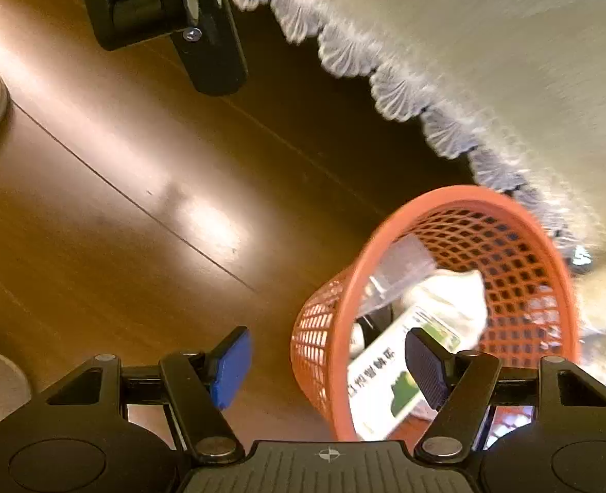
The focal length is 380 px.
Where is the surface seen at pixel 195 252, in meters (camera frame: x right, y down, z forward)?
(-0.098, 0.006, 0.346)

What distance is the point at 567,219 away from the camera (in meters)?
0.30

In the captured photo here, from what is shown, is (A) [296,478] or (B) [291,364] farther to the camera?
(B) [291,364]

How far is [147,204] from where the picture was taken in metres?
0.34

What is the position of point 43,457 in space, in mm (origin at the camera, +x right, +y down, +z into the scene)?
(-44, 35, 47)

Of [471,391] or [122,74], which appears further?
[122,74]

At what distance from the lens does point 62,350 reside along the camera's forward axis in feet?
1.01

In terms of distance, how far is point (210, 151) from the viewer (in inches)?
14.16

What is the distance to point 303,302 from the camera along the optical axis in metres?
0.36

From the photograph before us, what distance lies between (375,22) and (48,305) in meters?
0.38

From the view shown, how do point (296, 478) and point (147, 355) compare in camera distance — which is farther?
point (147, 355)

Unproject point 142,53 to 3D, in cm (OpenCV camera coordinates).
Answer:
(-17.3, -20.4, 35.2)

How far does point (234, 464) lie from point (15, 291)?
0.37 meters

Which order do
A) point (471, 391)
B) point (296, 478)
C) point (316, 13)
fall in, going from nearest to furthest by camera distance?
1. point (296, 478)
2. point (471, 391)
3. point (316, 13)

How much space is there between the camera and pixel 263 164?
1.217 ft

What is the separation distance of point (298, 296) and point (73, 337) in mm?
221

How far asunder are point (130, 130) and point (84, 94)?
72mm

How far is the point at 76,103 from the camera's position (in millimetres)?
332

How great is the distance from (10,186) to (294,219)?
30.0 cm

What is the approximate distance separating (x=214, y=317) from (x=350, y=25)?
0.913 ft

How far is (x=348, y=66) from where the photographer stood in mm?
306

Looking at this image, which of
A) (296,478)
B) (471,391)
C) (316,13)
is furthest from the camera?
(316,13)

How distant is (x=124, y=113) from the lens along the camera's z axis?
343 millimetres
